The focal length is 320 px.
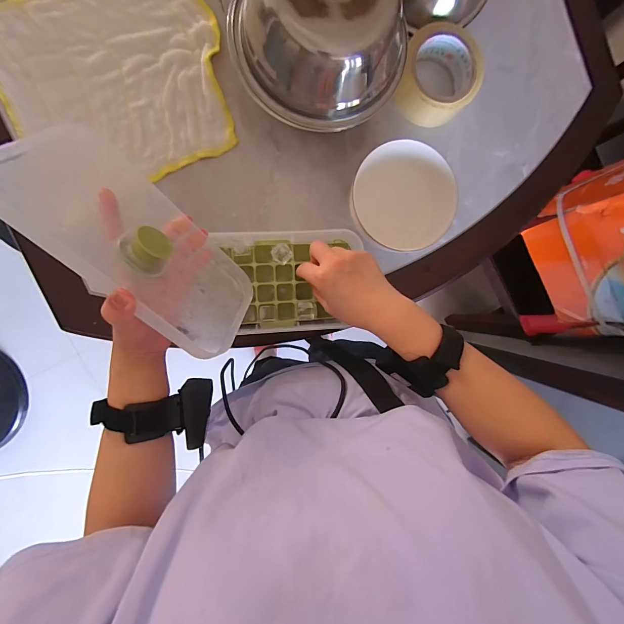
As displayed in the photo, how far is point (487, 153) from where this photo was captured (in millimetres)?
453

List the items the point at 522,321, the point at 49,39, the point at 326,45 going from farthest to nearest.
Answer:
the point at 522,321 → the point at 49,39 → the point at 326,45

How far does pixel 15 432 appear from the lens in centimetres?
113.4

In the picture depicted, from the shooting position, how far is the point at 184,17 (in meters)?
0.387

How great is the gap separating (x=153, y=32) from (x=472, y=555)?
0.580 metres

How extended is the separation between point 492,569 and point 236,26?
49.8cm

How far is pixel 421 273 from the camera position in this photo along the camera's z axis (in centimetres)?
44.6

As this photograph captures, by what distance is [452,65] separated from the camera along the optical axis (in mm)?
427

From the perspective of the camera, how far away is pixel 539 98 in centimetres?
45.7

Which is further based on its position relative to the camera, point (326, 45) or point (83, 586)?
point (326, 45)

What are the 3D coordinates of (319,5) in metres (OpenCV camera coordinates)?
(0.007, -0.279, 0.289)

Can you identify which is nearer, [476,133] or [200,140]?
[200,140]

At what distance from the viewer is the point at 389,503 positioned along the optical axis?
0.189 m

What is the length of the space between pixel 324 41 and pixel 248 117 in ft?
0.459

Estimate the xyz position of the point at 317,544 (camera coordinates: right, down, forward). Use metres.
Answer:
(0.003, 0.128, 0.174)

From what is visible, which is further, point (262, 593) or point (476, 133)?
point (476, 133)

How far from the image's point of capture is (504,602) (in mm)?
144

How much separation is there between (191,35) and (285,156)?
17.8 centimetres

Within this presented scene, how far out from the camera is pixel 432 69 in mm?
439

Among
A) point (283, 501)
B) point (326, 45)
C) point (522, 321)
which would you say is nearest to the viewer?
point (283, 501)

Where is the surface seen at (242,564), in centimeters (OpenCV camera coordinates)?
(-3.7, 13.3, 16.8)

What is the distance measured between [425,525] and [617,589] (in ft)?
0.346

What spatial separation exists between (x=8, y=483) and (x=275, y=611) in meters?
1.555
